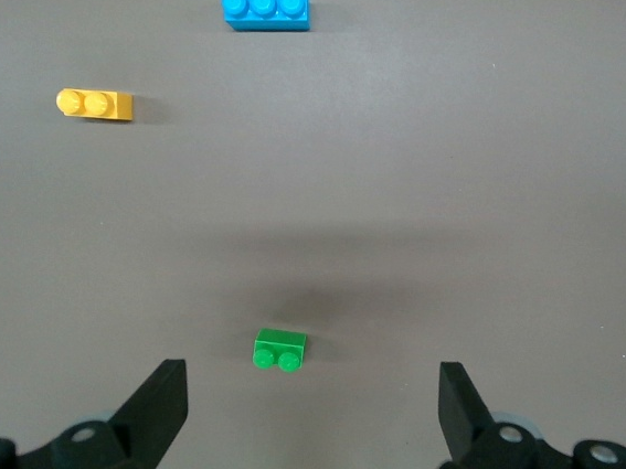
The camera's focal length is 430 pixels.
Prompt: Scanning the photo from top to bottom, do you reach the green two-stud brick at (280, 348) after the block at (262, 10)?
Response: yes

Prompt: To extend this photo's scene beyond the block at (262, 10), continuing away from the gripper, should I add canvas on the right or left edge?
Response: left

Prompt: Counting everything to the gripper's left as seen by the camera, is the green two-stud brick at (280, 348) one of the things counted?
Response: yes

